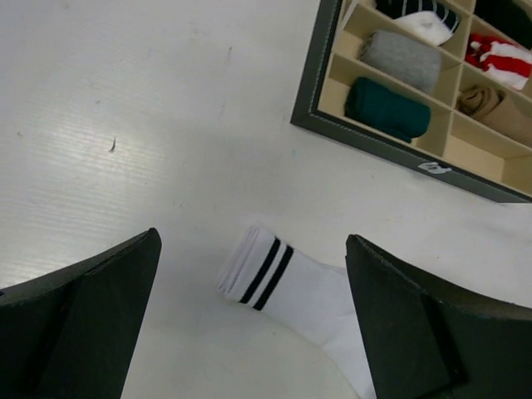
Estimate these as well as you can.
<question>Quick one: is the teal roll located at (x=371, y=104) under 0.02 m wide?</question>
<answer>No</answer>
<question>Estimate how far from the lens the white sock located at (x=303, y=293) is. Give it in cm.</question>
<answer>Roughly 34.9 cm</answer>
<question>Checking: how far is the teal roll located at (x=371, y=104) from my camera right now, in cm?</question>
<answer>Roughly 32.6 cm</answer>
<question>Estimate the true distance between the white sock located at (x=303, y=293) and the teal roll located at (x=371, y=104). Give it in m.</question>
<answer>Roughly 0.208 m</answer>
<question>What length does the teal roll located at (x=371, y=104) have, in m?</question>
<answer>Roughly 0.092 m</answer>
